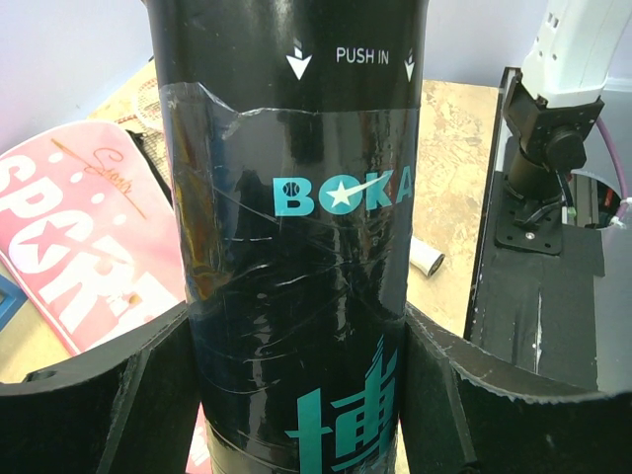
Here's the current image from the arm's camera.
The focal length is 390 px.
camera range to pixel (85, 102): 715 millimeters.
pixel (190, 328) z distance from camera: 112 millimeters.
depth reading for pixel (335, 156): 76 millimeters.
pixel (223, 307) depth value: 87 millimeters.
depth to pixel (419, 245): 434 millimeters.
